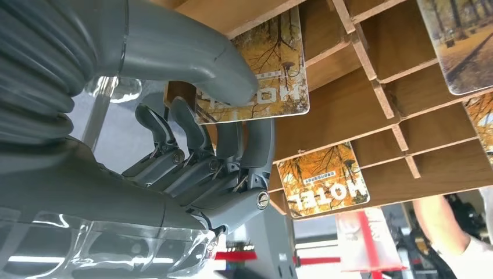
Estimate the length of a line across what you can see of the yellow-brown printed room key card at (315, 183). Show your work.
True size ≈ 5.3 cm
Edge pixels: (285, 192), (359, 171)
Size in the image = sqrt((359 - 285)^2 + (192 - 171)^2) = 77 px
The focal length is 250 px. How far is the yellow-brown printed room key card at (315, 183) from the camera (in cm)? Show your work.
Depth = focal length * true size / size in the image = 250 * 5.3 / 77 = 17.2 cm
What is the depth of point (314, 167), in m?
0.17
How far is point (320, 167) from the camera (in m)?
0.17
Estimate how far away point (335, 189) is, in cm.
16.4
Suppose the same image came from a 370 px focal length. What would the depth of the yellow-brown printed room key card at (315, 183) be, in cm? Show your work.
Depth = focal length * true size / size in the image = 370 * 5.3 / 77 = 25.5 cm
